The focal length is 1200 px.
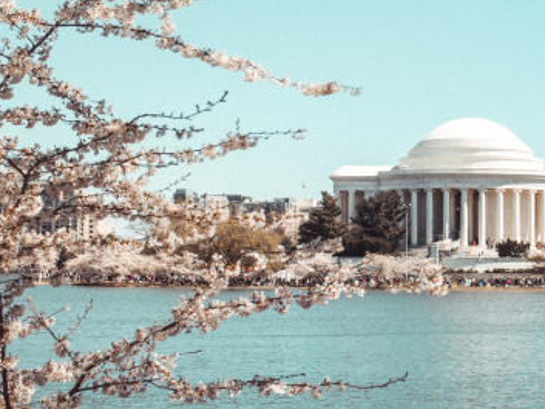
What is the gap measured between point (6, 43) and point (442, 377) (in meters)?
25.2

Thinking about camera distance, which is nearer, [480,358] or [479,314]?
[480,358]

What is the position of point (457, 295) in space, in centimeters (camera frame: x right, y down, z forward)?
(1176, 581, 7558)

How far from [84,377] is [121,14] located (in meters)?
1.47

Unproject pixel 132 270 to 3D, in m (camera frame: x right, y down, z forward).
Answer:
(-0.61, 0.29, 5.40)

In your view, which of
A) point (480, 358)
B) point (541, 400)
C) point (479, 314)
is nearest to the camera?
point (541, 400)

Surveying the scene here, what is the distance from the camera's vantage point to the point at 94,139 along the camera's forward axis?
490 centimetres

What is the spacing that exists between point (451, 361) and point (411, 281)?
28.3 metres

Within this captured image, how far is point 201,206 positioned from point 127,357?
682 mm

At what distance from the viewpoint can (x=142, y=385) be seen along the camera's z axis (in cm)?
492

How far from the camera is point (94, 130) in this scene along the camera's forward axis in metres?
4.94

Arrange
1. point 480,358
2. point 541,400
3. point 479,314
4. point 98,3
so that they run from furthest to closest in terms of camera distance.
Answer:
point 479,314
point 480,358
point 541,400
point 98,3

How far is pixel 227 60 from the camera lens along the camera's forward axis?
5076 millimetres

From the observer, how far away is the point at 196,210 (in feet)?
16.1

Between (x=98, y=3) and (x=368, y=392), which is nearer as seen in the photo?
(x=98, y=3)

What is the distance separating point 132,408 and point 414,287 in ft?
62.8

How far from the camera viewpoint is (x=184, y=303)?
483 cm

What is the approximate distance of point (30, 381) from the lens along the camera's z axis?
4.64 m

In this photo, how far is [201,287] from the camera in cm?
492

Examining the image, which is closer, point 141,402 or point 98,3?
point 98,3

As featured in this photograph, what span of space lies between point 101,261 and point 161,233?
0.98 feet

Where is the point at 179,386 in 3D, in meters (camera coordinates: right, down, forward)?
(-0.35, 0.71, 4.76)

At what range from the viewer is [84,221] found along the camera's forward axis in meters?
4.86
